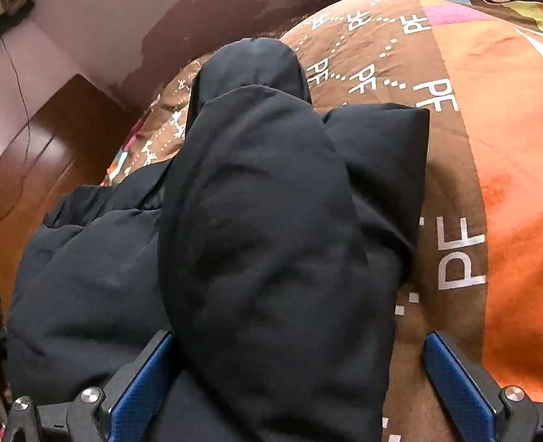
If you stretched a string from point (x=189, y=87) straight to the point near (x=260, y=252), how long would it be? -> They're about 723 mm apart.
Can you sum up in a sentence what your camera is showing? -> A crumpled piece of black fabric, possibly clothing, is bunched up in front of my gripper, above a brown and orange patterned cloth with white letters on it.
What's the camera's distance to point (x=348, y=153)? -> The camera is 108 mm from point (x=348, y=153).
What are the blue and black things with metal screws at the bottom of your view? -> They look like the fingers of my gripper.
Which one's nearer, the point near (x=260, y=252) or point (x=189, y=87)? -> The point near (x=260, y=252), I think.
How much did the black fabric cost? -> I can't tell its price from the picture.
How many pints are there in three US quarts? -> There are six US pints in three US quarts.
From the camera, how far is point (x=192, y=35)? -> Approximately 921 mm.
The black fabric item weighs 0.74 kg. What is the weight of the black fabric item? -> The black fabric item weighs 0.74 kg.
